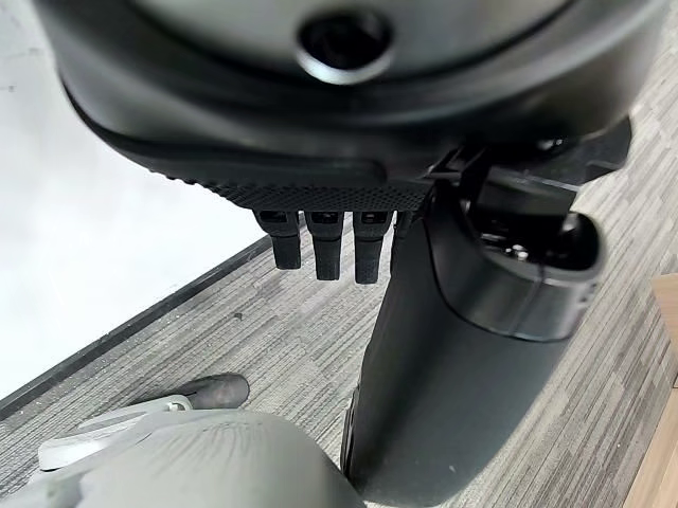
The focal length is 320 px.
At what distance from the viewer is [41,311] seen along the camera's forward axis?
39.1 centimetres

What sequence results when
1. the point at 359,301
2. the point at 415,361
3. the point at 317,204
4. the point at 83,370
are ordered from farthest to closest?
the point at 359,301 → the point at 83,370 → the point at 317,204 → the point at 415,361

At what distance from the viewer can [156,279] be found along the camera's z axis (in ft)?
1.665

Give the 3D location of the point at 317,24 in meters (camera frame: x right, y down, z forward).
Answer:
(-0.004, -0.029, 0.039)

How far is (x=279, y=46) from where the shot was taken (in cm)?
4.1

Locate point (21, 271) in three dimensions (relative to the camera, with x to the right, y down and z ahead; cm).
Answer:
(-34.8, 0.7, 33.6)

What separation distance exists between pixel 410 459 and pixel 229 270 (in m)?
0.569

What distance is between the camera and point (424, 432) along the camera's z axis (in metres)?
0.065

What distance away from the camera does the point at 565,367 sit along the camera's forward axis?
2.833 feet

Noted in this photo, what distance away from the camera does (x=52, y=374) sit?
47.1 centimetres

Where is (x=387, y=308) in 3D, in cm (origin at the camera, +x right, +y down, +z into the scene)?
(0.7, 0.9, 6.9)

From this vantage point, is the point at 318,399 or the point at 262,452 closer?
the point at 262,452

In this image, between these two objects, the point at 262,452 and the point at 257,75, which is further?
the point at 262,452

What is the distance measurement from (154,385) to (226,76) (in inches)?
23.34

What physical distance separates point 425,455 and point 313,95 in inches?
2.75

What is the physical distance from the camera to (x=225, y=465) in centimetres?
10.5

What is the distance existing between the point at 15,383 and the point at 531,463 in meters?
0.982

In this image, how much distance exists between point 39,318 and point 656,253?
1665mm

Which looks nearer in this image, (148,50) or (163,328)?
(148,50)

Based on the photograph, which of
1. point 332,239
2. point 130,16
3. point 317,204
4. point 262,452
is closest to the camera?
point 130,16

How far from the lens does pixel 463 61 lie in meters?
0.043

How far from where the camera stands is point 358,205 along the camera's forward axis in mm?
85

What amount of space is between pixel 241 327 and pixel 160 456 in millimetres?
474
